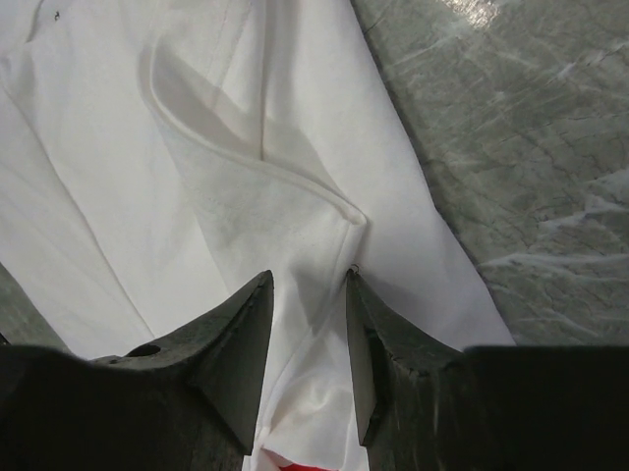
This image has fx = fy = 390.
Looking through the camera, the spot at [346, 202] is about 14.3 centimeters away.
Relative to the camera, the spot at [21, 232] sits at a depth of 23.8 centimeters.
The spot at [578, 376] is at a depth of 3.2 centimeters.
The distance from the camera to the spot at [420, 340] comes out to 8.2 centimeters.
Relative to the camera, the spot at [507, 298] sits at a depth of 14.0 centimeters.
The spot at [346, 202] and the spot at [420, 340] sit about 7.1 centimeters from each other.
